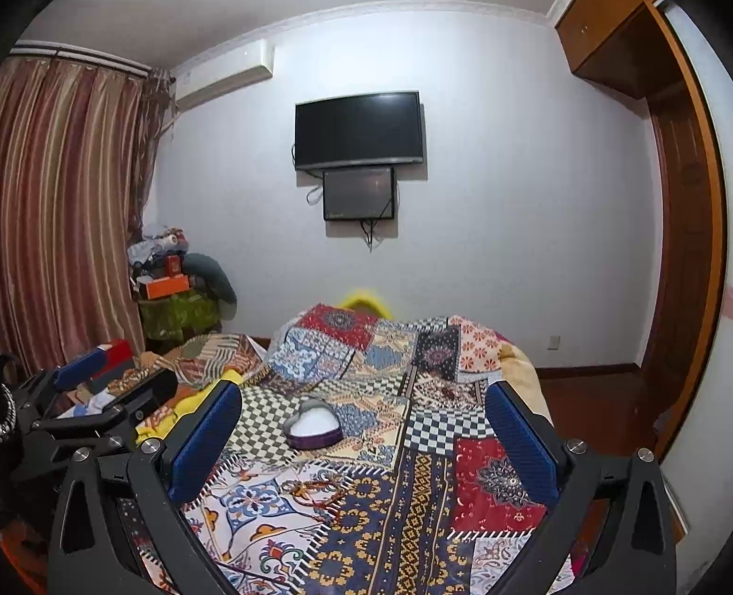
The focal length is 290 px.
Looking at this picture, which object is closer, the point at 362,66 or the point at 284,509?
the point at 284,509

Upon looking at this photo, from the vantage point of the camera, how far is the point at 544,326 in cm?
153.2

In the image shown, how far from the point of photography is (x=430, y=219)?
151.6 centimetres

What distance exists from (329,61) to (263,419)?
1936 millimetres

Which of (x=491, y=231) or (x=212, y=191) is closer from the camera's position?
(x=491, y=231)

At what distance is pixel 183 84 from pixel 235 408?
254.3 centimetres

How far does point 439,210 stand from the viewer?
58.88 inches

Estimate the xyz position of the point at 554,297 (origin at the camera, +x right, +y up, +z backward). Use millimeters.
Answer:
(1129, 7, -1475)

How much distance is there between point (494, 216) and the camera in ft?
4.731

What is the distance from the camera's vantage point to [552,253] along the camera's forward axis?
1.417 metres

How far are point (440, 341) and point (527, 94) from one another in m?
1.565

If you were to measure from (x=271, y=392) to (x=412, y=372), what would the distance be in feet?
1.095

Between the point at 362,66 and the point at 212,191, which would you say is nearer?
the point at 362,66

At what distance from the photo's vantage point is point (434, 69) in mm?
1284

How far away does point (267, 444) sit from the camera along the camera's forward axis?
16.93 inches

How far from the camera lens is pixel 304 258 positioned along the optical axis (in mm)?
1704

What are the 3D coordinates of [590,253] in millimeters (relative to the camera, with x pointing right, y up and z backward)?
(1361, 273, -1360)

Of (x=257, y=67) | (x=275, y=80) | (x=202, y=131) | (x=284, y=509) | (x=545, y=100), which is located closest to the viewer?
(x=284, y=509)

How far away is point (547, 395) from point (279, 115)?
241.6 centimetres

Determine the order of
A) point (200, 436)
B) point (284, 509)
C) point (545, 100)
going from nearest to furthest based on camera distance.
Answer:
point (200, 436) < point (284, 509) < point (545, 100)

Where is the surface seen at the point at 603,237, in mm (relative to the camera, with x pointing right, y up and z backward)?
(1460, 379, -1312)

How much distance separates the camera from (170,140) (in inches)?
66.09

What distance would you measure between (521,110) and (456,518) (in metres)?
1.855
